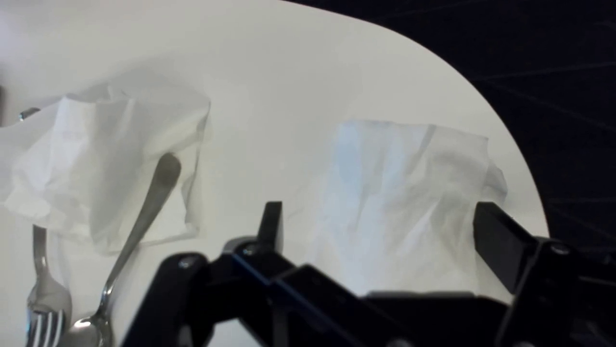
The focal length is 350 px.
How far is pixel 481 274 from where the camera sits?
0.580ft

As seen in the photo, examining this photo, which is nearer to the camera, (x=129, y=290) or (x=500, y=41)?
(x=129, y=290)

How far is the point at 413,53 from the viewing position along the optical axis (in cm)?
20.0

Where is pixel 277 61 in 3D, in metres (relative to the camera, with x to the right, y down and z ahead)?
(-0.021, -0.071, 0.224)

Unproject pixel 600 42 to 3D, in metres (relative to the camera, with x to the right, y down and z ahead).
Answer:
(0.676, -0.309, 0.826)

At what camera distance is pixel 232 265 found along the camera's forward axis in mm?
112

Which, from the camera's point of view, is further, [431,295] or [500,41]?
[500,41]

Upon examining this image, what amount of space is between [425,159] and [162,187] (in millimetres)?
168

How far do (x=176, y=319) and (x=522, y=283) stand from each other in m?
0.09

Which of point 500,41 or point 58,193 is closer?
point 58,193

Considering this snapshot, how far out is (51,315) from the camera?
0.787ft

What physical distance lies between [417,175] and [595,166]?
850 millimetres

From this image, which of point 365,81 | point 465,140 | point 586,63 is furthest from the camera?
point 586,63

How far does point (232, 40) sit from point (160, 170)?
0.10m

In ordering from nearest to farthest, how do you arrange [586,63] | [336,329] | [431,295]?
[336,329] < [431,295] < [586,63]

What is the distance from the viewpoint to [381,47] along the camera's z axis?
20.6cm

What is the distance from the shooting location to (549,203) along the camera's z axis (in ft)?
2.64

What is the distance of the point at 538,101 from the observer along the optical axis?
84.0 centimetres

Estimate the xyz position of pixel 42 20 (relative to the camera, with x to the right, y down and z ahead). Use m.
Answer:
(-0.219, -0.126, 0.289)

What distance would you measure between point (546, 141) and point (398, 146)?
2.689 feet

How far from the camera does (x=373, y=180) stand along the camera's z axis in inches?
7.34

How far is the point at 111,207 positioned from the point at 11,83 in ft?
0.54

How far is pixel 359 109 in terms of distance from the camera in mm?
206
